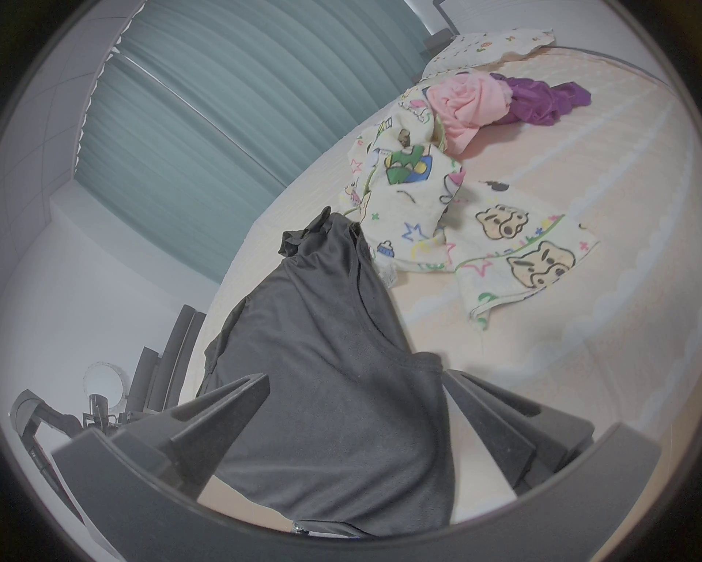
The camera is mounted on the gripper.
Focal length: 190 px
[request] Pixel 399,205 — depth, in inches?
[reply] 6.1 in
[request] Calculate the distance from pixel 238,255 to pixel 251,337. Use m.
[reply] 0.902 m
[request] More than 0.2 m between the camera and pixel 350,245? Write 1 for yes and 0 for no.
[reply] 1
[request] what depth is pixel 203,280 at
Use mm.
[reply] 2068 mm
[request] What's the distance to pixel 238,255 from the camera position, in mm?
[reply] 1040 mm
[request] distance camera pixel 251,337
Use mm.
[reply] 328 mm
